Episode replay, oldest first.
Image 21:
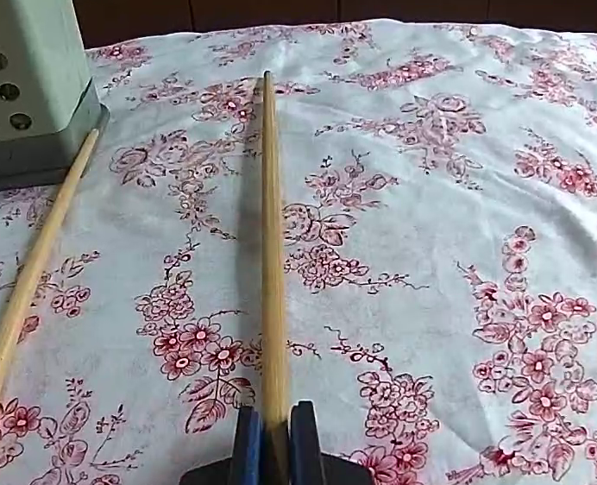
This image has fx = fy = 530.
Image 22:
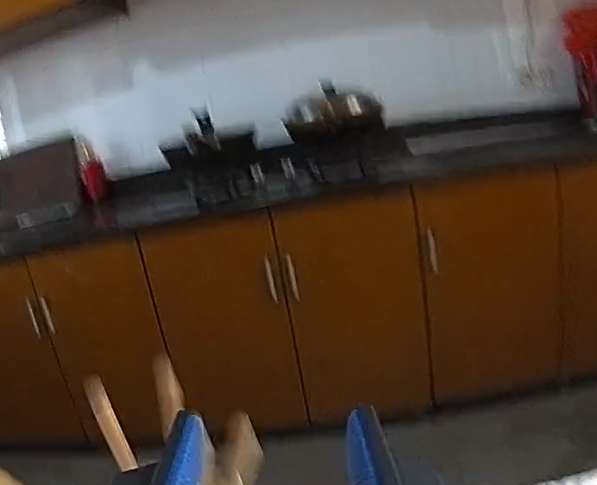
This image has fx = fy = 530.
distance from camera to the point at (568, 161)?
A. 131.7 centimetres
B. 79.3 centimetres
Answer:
A
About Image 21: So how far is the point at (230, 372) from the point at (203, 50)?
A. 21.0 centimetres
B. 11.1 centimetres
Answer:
A
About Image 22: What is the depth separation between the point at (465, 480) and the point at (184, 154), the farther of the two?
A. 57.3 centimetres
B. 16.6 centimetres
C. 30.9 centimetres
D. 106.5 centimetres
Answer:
C
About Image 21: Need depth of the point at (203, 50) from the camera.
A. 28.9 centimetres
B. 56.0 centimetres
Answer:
A
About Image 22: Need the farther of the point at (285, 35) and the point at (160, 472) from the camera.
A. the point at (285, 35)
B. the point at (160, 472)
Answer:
A
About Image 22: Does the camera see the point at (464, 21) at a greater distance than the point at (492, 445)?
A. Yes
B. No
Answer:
A
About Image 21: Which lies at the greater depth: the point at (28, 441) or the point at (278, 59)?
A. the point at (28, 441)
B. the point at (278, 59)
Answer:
B
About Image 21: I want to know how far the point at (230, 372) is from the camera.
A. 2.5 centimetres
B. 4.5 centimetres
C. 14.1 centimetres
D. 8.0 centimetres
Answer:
C
